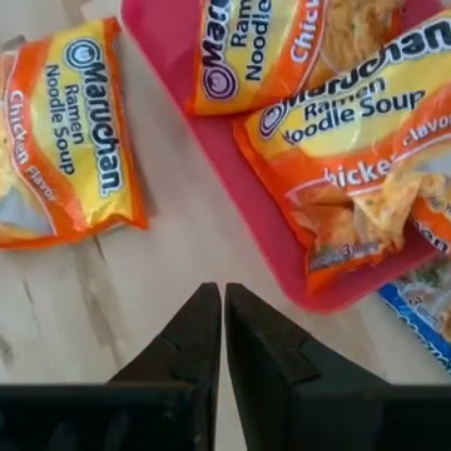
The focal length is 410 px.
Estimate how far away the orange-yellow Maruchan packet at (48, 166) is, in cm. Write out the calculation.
True size ≈ 12.4 cm
Edge pixels: (30, 42), (60, 243)
Apparent size = sqrt((60 - 30)^2 + (243 - 42)^2) = 203 px
Depth = focal length * true size / apparent size = 410 * 12.4 / 203 = 25.0 cm
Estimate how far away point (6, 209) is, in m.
0.235
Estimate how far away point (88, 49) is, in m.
0.243
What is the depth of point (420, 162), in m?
0.163
